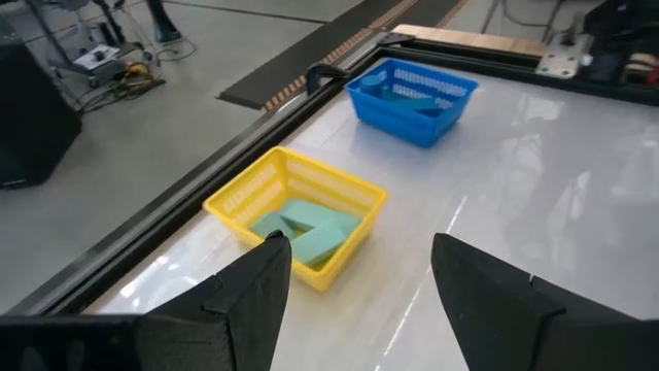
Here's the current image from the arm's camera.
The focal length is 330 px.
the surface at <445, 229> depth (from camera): 0.4 meters
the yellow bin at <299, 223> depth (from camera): 0.4 meters
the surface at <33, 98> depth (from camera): 1.9 meters
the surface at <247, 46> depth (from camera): 3.0 meters
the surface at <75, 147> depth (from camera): 2.1 meters
